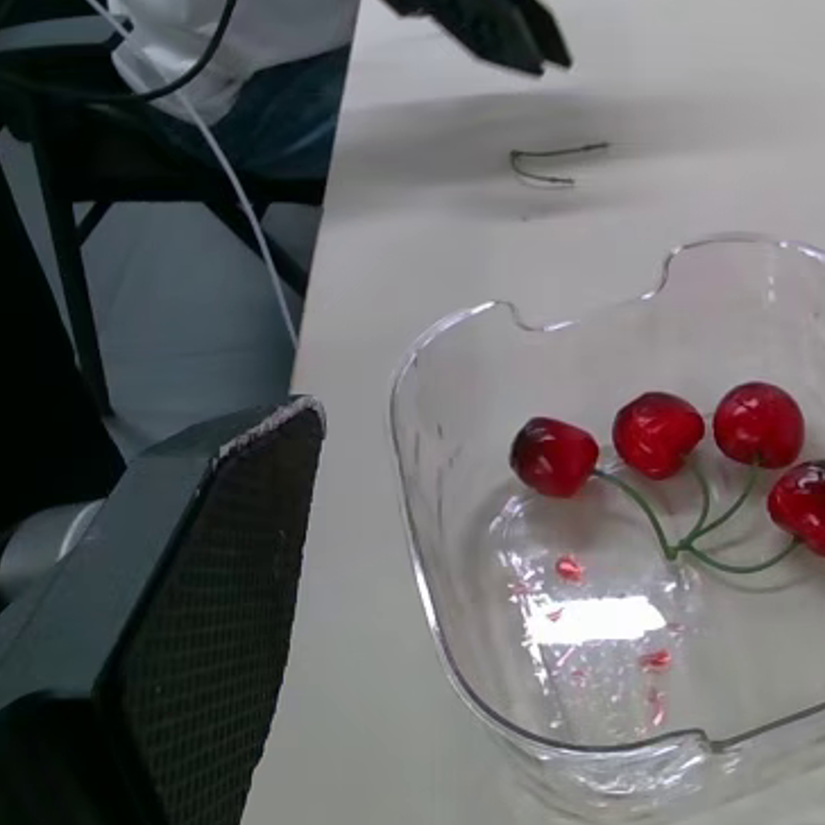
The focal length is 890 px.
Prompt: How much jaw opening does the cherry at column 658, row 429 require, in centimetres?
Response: 3 cm

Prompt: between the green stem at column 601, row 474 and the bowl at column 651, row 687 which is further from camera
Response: the green stem

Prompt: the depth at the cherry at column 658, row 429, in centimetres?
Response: 31 cm

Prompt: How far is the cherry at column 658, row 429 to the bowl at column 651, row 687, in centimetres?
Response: 9 cm

